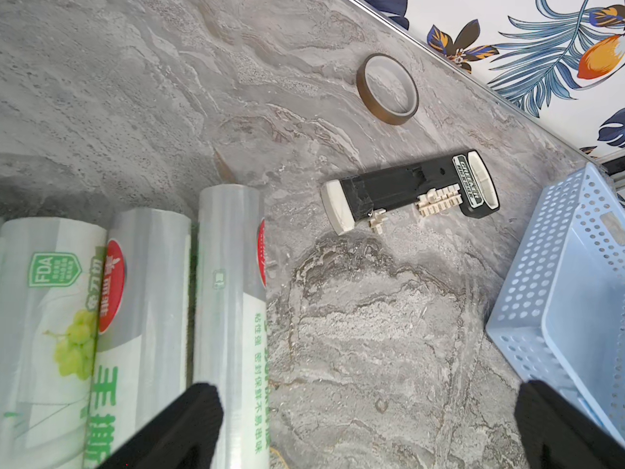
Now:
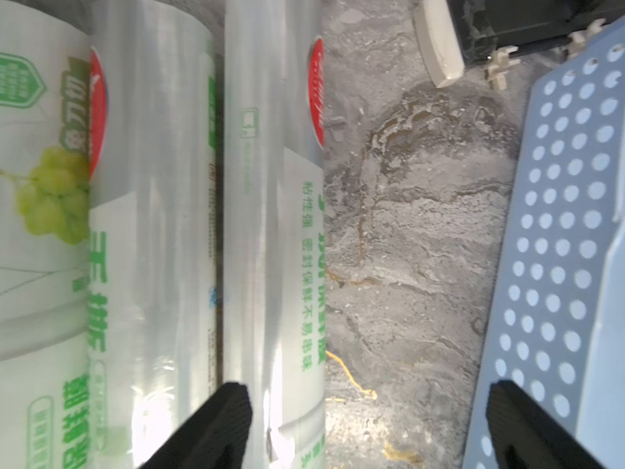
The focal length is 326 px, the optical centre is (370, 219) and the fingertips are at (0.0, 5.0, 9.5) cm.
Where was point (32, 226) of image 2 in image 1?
[62, 369]
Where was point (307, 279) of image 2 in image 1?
[258, 382]
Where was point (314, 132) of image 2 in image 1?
[261, 279]
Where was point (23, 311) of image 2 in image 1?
[49, 437]
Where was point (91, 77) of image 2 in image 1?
[111, 258]
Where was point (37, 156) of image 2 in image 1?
[71, 318]
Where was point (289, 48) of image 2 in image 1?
[245, 229]
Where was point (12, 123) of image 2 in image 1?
[59, 297]
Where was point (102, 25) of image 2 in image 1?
[119, 222]
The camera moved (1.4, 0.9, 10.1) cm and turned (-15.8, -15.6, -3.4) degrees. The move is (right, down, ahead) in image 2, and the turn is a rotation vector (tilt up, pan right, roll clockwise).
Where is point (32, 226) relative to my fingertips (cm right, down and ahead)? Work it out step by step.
In image 1: (62, 369)
Lens distortion: small
Corrected for the turn = (62, 369) rotated by (15.8, 15.6, 3.4) degrees = (208, 242)
Parallax in x = 208 - 32 = 176 px
Pixels from centre = 208 - 370 = -162 px
Depth = (focal length * move right - pixels from centre * move ahead) / parallax = (326 * 1.4 - (-162) * 10.1) / 176 = (456.4 - (-1636.2)) / 176 = 2092.6 / 176 = 11.9 cm
Right of the camera = (x - centre x) * depth / focal length = (32 - 370) * 11.9 / 326 = -12.3 cm
Down from the camera = (y - centre y) * depth / focal length = (226 - 219) * 11.9 / 326 = 0.3 cm
From the fingertips = (right, down, depth) - fingertips = (-12.3, 0.3, 11.9) - (0.0, 5.0, 9.5) = (-12.3, -4.7, 2.4) cm
Would the fingertips close on that exact spot? no
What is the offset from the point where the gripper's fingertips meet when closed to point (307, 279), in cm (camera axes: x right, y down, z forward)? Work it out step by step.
In image 1: (258, 382)
Lens distortion: small
Corrected for the turn = (258, 382) rotated by (15.8, 15.6, 3.4) degrees = (351, 272)
Parallax in x = 351 - 307 = 44 px
Pixels from centre = 351 - 370 = -19 px
Depth = (focal length * move right - pixels from centre * move ahead) / parallax = (326 * 1.4 - (-19) * 10.1) / 44 = (456.4 - (-191.9)) / 44 = 648.3 / 44 = 14.7 cm
Right of the camera = (x - centre x) * depth / focal length = (307 - 370) * 14.7 / 326 = -2.8 cm
Down from the camera = (y - centre y) * depth / focal length = (279 - 219) * 14.7 / 326 = 2.7 cm
From the fingertips = (right, down, depth) - fingertips = (-2.8, 2.7, 14.7) - (0.0, 5.0, 9.5) = (-2.8, -2.3, 5.2) cm
Would the fingertips close on that exact spot? no
